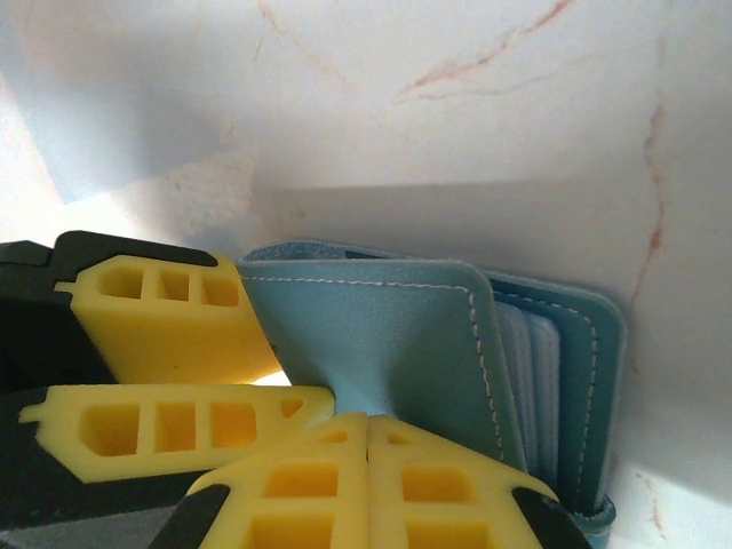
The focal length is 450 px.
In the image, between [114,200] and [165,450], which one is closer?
[165,450]

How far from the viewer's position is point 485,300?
6.8 cm

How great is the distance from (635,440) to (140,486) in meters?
0.089

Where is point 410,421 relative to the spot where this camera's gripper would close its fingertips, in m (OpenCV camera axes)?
(0.008, -0.003, 0.000)

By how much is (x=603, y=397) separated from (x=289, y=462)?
2.06 inches

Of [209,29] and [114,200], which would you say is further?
[114,200]

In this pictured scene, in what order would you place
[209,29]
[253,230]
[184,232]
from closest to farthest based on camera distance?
1. [209,29]
2. [253,230]
3. [184,232]

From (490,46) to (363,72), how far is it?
0.98 inches

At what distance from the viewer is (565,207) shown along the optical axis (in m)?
0.069

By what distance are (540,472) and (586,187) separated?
5.2cm

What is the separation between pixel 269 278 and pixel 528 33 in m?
0.069

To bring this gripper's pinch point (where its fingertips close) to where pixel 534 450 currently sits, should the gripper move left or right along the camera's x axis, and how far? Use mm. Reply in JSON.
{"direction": "right", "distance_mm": 29}

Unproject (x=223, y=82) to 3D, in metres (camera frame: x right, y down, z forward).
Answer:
(-0.034, -0.046, 0.108)

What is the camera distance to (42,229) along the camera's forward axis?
28.3 cm

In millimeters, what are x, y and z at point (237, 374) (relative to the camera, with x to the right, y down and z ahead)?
(-37, 29, 132)

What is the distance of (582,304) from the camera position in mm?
70

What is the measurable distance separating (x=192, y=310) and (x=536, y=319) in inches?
3.25

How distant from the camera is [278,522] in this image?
0.058 metres

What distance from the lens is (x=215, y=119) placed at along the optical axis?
0.116 meters

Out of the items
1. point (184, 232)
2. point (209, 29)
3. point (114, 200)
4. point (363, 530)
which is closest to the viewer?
point (363, 530)

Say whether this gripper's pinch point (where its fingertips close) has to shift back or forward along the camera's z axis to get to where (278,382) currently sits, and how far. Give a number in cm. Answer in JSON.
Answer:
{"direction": "forward", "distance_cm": 5.0}

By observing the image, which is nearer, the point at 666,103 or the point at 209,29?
the point at 666,103

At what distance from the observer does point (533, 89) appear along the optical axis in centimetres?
6.5

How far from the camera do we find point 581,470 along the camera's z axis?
0.268ft

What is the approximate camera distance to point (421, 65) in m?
0.074

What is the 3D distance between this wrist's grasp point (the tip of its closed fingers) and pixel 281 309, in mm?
35

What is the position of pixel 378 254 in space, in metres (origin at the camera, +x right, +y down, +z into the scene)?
(0.003, -0.004, 0.097)
